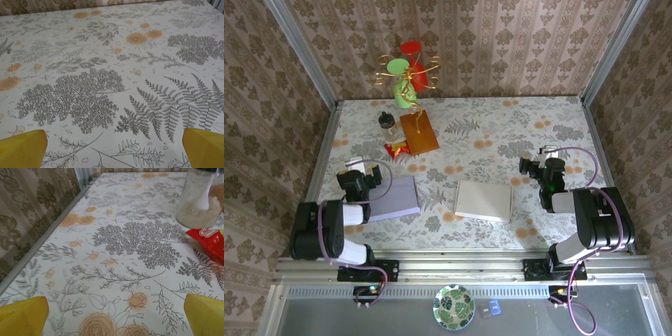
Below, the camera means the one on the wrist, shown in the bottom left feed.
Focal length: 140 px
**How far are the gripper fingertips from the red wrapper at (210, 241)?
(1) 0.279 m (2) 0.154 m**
2

